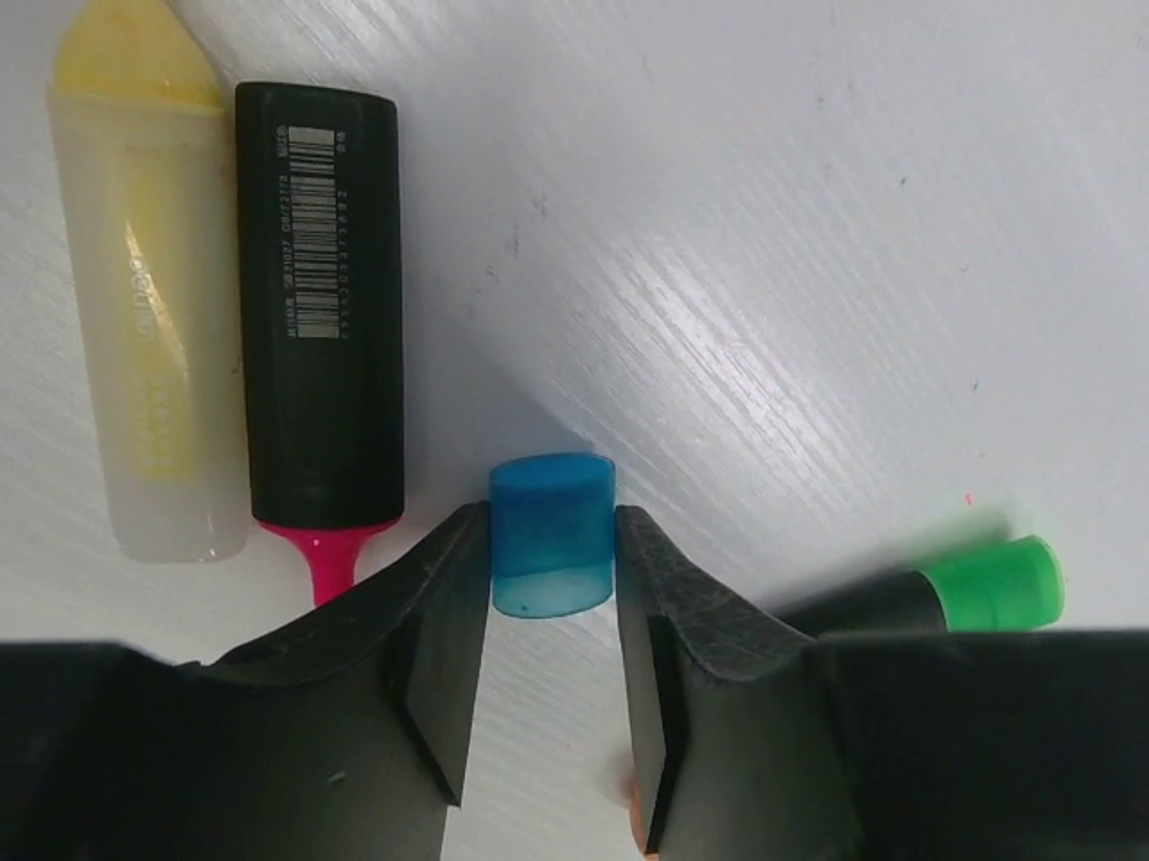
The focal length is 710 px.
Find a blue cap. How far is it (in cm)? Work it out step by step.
Location: (552, 501)
Opposite edges: (552, 456), (552, 617)
Span in the image = 617 - 456 = 161 px
True span ~ 3.4 cm
Distance from the camera = focal length * true span / span in the image = 710 * 3.4 / 161 = 15.0 cm
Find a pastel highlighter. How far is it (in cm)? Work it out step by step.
Location: (320, 264)
Opposite edges: (244, 344), (400, 340)
Span in the image = sqrt((400 - 244)**2 + (344 - 340)**2) = 156 px
True span ~ 2.5 cm
Distance from the camera = focal length * true span / span in the image = 710 * 2.5 / 156 = 11.4 cm
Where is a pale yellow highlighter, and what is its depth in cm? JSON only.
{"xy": [140, 130], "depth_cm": 9.8}
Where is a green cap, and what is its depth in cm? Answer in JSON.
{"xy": [1002, 587], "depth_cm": 17.0}
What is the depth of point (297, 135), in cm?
10.4
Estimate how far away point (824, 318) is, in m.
0.145
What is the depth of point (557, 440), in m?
0.144
